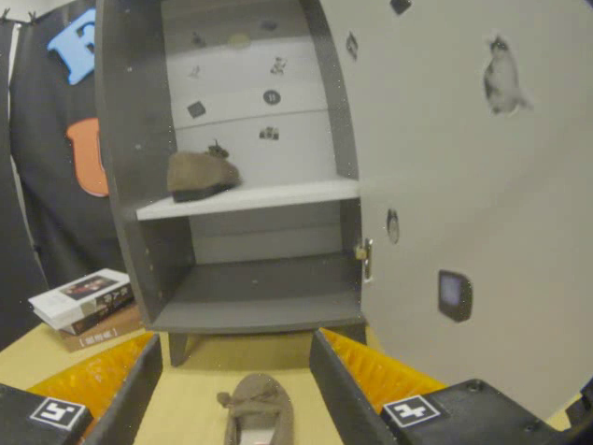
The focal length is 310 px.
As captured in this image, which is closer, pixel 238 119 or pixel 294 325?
pixel 294 325

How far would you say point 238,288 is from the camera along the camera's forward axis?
0.481 m

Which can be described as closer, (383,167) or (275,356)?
(383,167)

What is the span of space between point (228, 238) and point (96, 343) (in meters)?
0.374

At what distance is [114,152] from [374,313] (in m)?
0.415

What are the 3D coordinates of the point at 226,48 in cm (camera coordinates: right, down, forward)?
(-13.5, -45.8, 58.0)

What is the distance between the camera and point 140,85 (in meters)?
0.444

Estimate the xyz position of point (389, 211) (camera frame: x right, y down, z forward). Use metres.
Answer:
(0.096, -0.012, 0.303)

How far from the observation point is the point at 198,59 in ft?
1.908

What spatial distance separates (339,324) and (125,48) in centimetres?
60.3

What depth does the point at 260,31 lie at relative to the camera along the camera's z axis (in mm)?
576

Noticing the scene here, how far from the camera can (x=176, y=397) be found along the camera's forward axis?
1.124 feet

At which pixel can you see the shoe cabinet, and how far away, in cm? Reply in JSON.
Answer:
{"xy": [132, 160], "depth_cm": 40.0}

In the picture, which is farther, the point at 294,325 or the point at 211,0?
the point at 211,0

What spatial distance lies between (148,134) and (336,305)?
0.443 metres

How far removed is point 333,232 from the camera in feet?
2.080

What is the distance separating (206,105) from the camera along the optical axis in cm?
60.4

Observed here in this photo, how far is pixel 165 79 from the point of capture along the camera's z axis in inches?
22.57
